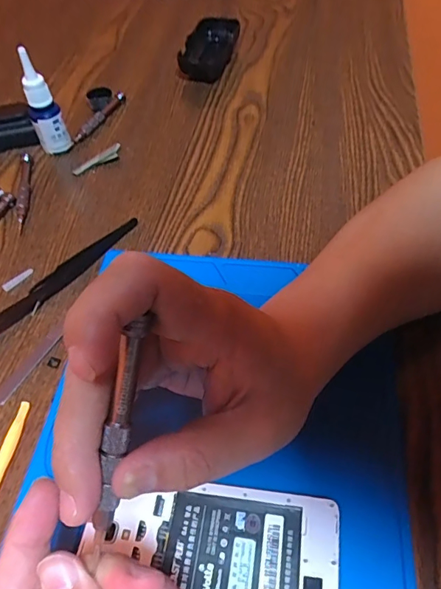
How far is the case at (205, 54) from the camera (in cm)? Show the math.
Opposite edges: (226, 17), (190, 80)
Actual size parallel to the image plane ≈ 8.8 cm
Size in pixels = √((226 - 190)² + (80 - 17)²) = 73 px
Focal length ≈ 450 px
Distance = focal length × actual size / size in pixels = 450 × 8.8 / 73 = 54.2 cm
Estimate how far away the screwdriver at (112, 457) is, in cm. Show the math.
Opposite edges: (139, 317), (91, 571)
Actual size parallel to the image plane ≈ 9.1 cm
Size in pixels = √((139 - 91)² + (571 - 317)²) = 258 px
Distance = focal length × actual size / size in pixels = 450 × 9.1 / 258 = 15.9 cm
